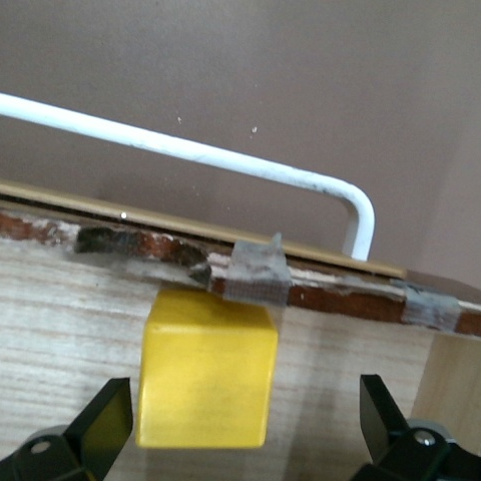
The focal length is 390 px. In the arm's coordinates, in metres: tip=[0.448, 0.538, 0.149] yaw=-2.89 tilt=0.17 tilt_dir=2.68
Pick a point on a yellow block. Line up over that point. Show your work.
Yellow block: at (207, 371)
Where the gripper would land: (246, 383)
Error right in the image ~ -0.015 m
Error up in the image ~ 0.017 m
Image right, in the arm's axes = (cos(yaw), sin(yaw)) = (cos(-2.89), sin(-2.89)) = (-0.969, -0.249)
Image up, in the arm's axes = (-sin(yaw), cos(yaw)) = (0.249, -0.969)
Move = error right * image right + error up * image up = -0.015 * (-0.969, -0.249) + 0.017 * (0.249, -0.969) = (0.019, -0.013) m
Target = tip + move = (0.448, 0.538) + (0.019, -0.013) = (0.467, 0.525) m
Distance to move = sqrt(0.019**2 + (-0.013)**2) = 0.023 m
Already lined up (within 0.02 m)? 0.023 >= 0.02, so no
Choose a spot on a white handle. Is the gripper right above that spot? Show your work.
White handle: at (180, 151)
Where the gripper would land: (246, 383)
Error right in the image ~ -0.022 m
Error up in the image ~ 0.095 m
Image right, in the arm's axes = (cos(yaw), sin(yaw)) = (cos(-2.89), sin(-2.89)) = (-0.969, -0.249)
Image up, in the arm's axes = (-sin(yaw), cos(yaw)) = (0.249, -0.969)
Move = error right * image right + error up * image up = -0.022 * (-0.969, -0.249) + 0.095 * (0.249, -0.969) = (0.045, -0.087) m
Target = tip + move = (0.448, 0.538) + (0.045, -0.087) = (0.493, 0.451) m
Distance to move = sqrt(0.045**2 + (-0.087)**2) = 0.098 m
Lined up (within 0.02 m)? 0.098 >= 0.02, so no
